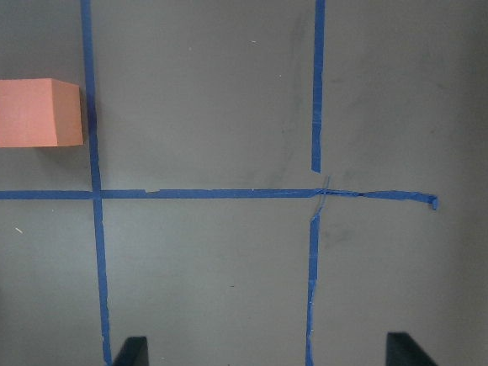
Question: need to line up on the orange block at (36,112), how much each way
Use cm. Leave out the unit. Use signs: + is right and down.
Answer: (-20.3, -12.2)

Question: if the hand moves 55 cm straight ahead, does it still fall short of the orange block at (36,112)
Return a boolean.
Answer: False

